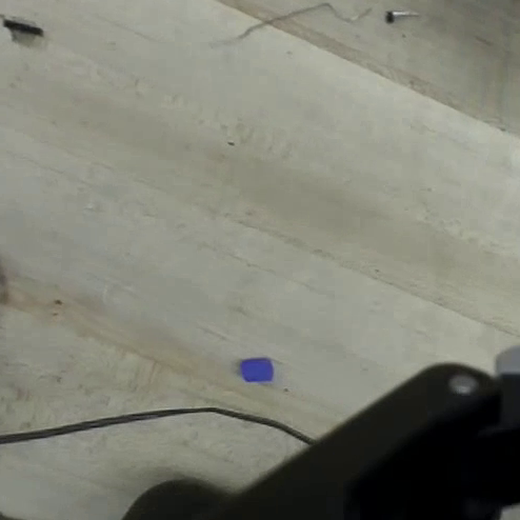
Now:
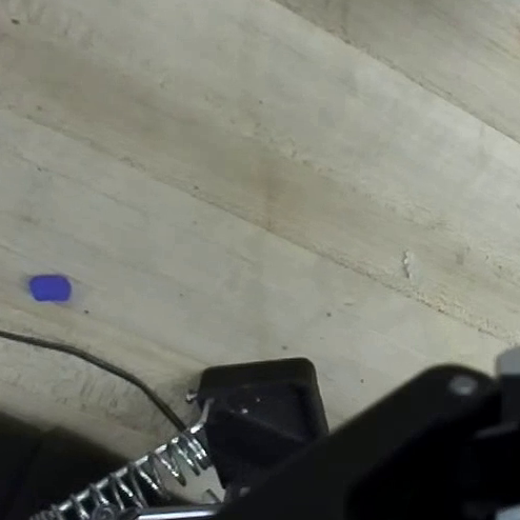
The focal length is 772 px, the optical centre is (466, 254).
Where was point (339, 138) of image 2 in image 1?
[500, 215]
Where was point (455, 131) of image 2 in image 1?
out of view
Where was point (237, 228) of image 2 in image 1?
[413, 305]
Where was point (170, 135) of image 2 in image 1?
[354, 226]
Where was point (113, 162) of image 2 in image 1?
[308, 254]
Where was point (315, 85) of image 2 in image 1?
[476, 171]
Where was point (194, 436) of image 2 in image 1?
hidden
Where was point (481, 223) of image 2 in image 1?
out of view
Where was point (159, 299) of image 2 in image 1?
[347, 374]
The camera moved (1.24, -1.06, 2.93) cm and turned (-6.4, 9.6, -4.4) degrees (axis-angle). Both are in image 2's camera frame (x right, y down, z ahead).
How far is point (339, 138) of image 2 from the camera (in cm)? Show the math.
Same point in image 1: (500, 215)
Lens distortion: small
Without the rotation = (500, 215) rotated by (6.4, -9.6, 4.4) degrees = (376, 125)
Parallax in x = 376 − 339 = 37 px
Pixels from centre = 376 − 466 = -90 px
Depth = (focal length × move right − pixels from centre × move ahead) ÷ parallax = (772 × 1.24 − (-90) × 2.93) ÷ 37 = (957.28 − (-263.7)) ÷ 37 = 1220.98 ÷ 37 = 33.0 cm
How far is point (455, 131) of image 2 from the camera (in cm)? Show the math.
Same point in image 1: out of view, so can't triangulate
Depth ≈ 33.3 cm
